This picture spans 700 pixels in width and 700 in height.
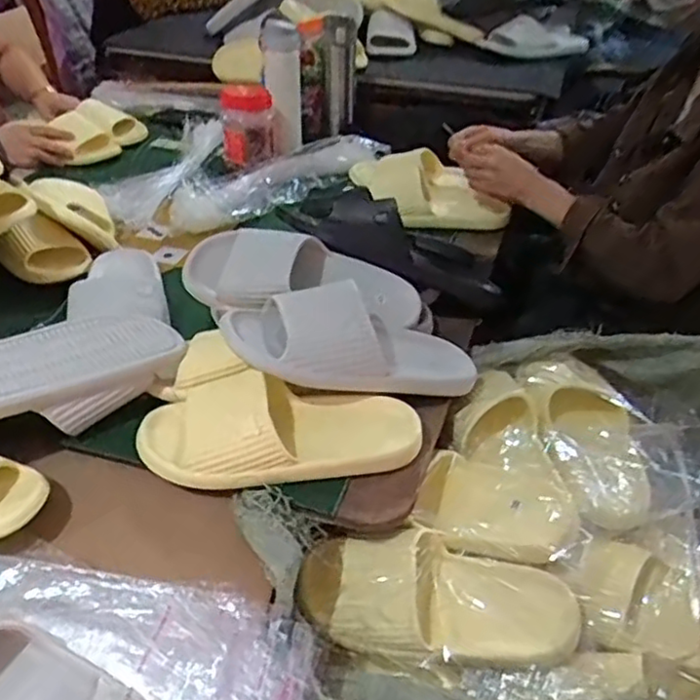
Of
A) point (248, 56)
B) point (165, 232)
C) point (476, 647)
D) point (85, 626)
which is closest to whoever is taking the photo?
point (85, 626)

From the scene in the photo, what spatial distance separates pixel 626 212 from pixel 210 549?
2.543ft

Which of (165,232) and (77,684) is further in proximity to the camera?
(165,232)

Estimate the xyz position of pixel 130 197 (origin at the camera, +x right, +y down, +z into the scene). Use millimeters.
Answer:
(-356, -247, 1098)

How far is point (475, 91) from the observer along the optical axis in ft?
4.187

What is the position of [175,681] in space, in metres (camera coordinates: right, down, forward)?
(-0.125, 0.239, 0.488)

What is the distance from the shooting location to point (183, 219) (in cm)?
102.8

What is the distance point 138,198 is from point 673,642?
95.0cm

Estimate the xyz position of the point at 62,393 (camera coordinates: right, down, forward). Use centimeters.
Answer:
(-27.5, 4.2, 65.0)

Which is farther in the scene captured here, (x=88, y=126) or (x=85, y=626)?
(x=88, y=126)

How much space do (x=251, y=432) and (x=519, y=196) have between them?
0.584 m

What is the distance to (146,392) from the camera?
70.6cm

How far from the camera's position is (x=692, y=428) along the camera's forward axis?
68.2 centimetres

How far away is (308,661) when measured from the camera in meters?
0.530

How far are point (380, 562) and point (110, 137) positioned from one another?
3.311 feet

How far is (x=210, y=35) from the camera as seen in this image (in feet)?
5.259

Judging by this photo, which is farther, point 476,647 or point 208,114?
point 208,114

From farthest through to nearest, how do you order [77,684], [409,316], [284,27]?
[284,27] > [409,316] > [77,684]

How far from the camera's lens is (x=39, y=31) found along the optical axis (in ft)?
6.362

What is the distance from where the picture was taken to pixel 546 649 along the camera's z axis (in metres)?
0.567

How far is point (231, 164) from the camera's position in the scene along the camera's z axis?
1238 millimetres

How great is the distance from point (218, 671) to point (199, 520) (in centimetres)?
16.1

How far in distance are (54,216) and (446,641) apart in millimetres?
721
